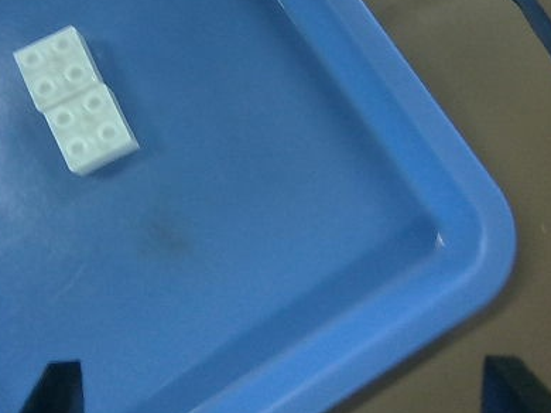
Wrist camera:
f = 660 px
Along the direction of approach, how far does the block located at (88, 123) lie ahead of the tips?
(A) 6.0 inches
(B) 19.3 inches
(C) 10.8 inches
A
Exercise: find the lateral displacement from the fingertips to the blue tray located at (301, 225).
(A) left by 0.8 inches
(B) right by 0.8 inches
B
To center the gripper on the block located at (88, 123), go left or right?
(A) left
(B) right
A
Seen from my wrist camera, is the block located at (88, 123) above or below my line, and how far?
(A) up by 1.9 inches
(B) down by 1.9 inches
A
In gripper-forward terms, how far away is the blue tray located at (301, 225) from the tips?
(A) 10.4 inches
(B) 6.0 inches
B
